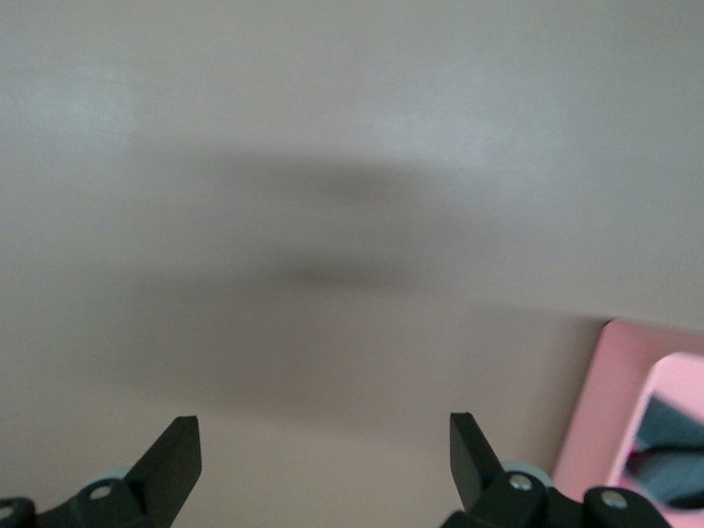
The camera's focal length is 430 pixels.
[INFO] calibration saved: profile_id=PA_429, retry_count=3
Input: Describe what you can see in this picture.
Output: Two black gripper fingers are spread apart over a plain, pale grey-beige surface, with part of a pink container holding something dark grey-blue at the lower right.
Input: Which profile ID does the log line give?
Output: PA_429
Input: What vertical offset, in the gripper frame, lies between the spot at column 671, row 446 and the gripper's approach axis, in cm? Leave out the unit. Use signs: + is up.
Output: -14.6
Input: Should the hand be moved left or right to match up with the spot at column 671, row 446?
Output: right
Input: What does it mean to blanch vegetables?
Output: Boil them briefly, then cool them in ice water
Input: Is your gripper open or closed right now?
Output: It is open, with a wide gap between the two fingers.
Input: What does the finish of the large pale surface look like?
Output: Smooth and slightly shiny, with soft shadows
